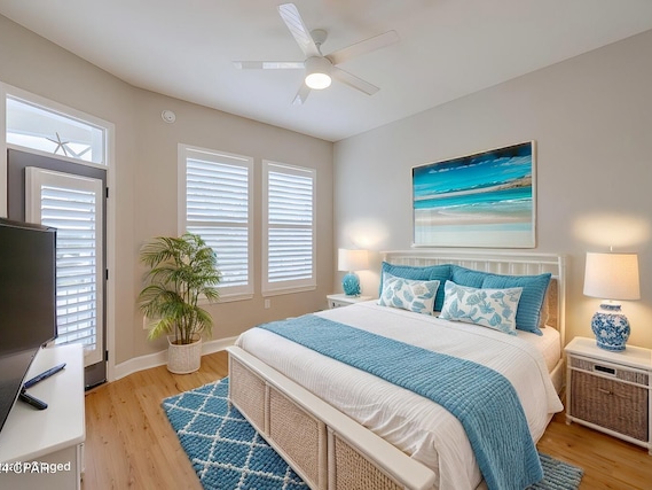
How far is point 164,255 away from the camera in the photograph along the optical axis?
3.31 m

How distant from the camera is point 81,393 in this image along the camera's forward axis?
1440mm

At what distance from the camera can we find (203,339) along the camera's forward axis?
12.4 ft

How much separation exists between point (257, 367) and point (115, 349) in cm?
182

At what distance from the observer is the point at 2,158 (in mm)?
2238

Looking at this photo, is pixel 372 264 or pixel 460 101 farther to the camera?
pixel 372 264

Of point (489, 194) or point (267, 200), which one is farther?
point (267, 200)

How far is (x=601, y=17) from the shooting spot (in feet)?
7.11

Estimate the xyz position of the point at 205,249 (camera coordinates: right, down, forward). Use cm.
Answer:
(-126, 5, 340)

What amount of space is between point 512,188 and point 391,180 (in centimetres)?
149

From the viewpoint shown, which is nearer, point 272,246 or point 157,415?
point 157,415

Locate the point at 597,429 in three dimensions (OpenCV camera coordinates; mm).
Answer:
(1890, 1282, 2192)

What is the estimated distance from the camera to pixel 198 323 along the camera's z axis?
354cm

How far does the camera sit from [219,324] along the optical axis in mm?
3897

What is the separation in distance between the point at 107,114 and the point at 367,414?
3.30m

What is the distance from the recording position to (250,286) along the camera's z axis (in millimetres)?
4103

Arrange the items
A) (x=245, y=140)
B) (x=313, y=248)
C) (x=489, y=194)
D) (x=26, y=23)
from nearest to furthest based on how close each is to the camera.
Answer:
(x=26, y=23), (x=489, y=194), (x=245, y=140), (x=313, y=248)

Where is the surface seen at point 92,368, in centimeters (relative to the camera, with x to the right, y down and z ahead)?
(-208, 110, 290)

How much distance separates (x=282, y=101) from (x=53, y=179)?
7.19 ft

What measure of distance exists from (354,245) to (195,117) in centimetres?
258

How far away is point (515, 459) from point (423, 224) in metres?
2.61

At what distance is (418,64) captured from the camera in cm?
277

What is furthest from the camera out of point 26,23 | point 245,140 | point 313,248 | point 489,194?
point 313,248
